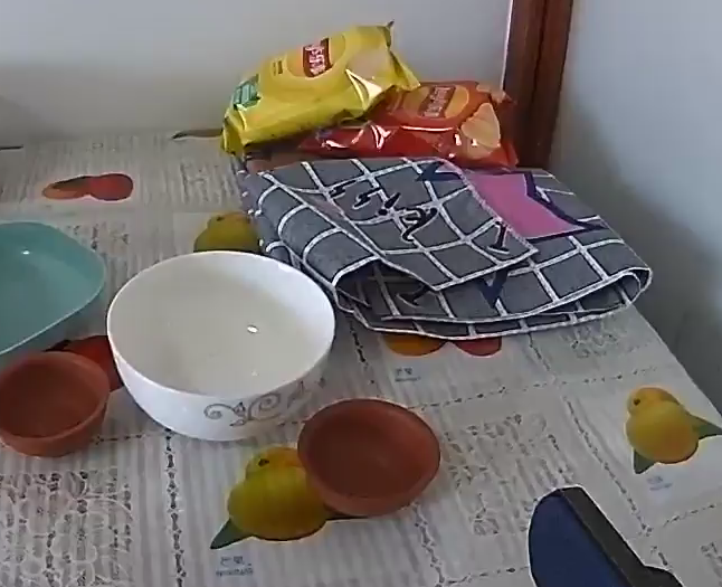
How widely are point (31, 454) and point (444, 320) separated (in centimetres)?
26.5

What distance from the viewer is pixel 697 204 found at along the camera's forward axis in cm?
59.0

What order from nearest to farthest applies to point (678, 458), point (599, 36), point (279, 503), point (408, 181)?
point (279, 503)
point (678, 458)
point (408, 181)
point (599, 36)

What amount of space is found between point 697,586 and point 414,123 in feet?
1.48

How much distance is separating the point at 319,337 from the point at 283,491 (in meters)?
0.09

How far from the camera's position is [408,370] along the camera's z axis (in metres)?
0.43

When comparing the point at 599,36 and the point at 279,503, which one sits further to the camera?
the point at 599,36

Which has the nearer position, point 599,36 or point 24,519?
point 24,519

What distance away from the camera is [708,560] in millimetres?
328

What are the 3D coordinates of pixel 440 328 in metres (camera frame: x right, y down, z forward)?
(0.053, 0.022, 0.451)

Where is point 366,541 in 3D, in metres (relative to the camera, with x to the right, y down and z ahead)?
(0.005, 0.123, 0.328)

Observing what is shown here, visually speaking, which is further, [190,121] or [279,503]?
[190,121]

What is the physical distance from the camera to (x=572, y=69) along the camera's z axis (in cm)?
74.2

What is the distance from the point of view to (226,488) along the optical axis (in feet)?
1.13

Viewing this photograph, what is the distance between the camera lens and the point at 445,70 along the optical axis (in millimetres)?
786

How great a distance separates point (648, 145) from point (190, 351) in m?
0.50

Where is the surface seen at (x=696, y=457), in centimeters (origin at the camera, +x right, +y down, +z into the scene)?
(21.6, 10.1, 39.1)

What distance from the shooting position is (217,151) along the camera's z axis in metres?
0.66

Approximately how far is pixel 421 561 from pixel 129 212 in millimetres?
380

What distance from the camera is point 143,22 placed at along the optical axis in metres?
0.65

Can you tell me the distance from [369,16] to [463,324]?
0.42 m

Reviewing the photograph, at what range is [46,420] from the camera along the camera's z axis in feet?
1.15

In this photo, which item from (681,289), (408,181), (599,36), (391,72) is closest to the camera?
(408,181)
